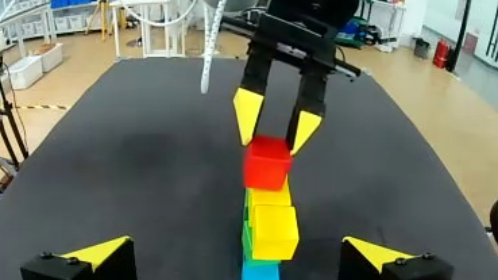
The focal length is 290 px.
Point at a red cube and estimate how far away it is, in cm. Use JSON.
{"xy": [266, 161], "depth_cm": 20.8}
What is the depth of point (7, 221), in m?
0.25
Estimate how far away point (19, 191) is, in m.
0.30
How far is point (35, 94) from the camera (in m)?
2.13
